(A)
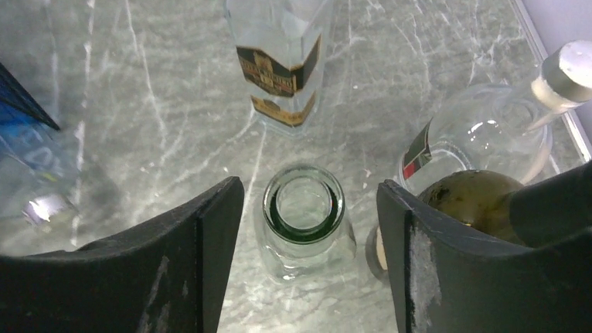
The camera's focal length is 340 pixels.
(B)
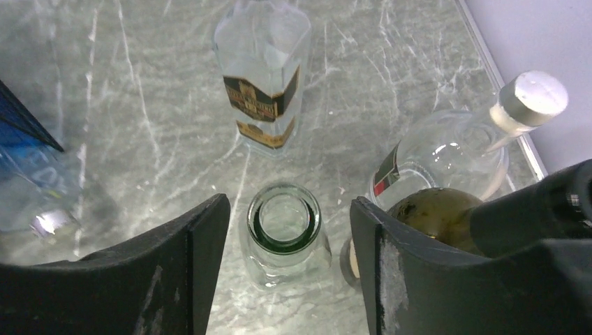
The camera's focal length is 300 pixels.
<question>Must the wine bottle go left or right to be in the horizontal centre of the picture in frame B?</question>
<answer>Left.</answer>
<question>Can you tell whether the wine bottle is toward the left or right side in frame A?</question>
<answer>Right.</answer>
